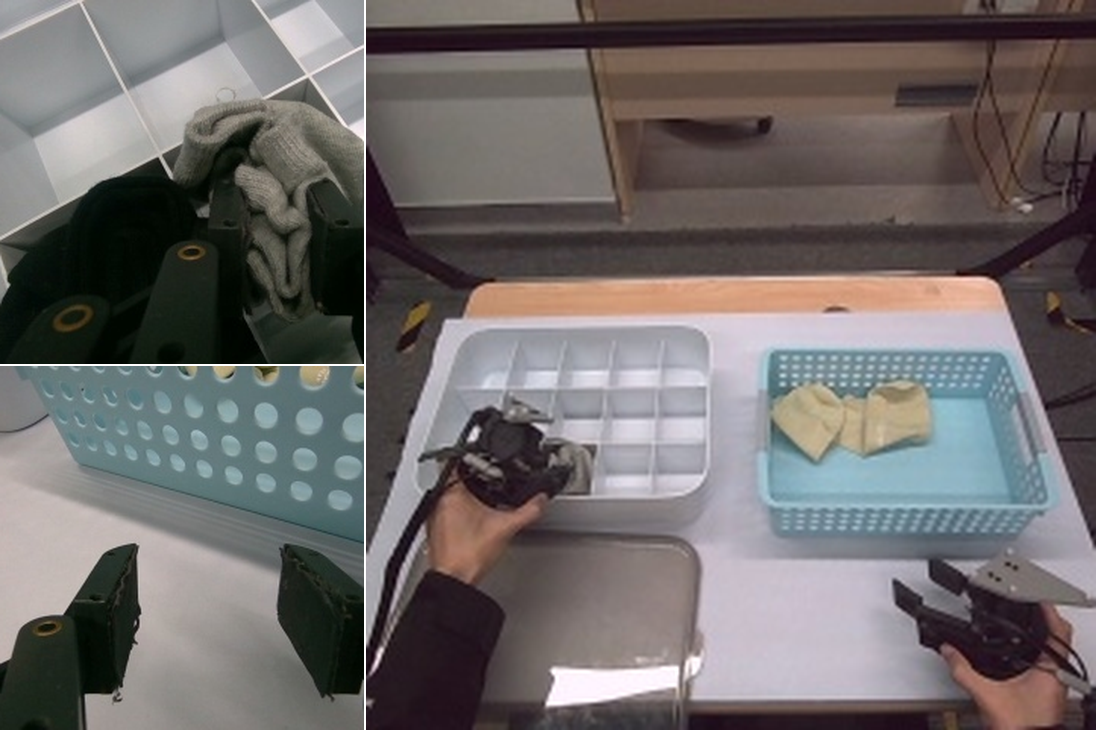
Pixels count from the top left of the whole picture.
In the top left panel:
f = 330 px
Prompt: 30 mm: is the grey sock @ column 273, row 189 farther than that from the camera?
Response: Yes

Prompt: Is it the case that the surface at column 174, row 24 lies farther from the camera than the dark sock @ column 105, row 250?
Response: Yes

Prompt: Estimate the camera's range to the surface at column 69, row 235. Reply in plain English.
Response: The surface at column 69, row 235 lies at roughly 9.5 cm from the camera.

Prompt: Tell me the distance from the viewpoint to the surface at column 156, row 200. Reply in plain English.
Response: Looking through the camera, the surface at column 156, row 200 is about 8.3 cm away.

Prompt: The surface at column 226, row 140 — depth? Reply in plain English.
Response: Relative to the camera, the surface at column 226, row 140 sits at a depth of 8.6 cm.

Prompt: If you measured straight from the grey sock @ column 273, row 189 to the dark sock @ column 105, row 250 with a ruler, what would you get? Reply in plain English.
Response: A string stretched from the grey sock @ column 273, row 189 to the dark sock @ column 105, row 250 would measure 5.1 cm.

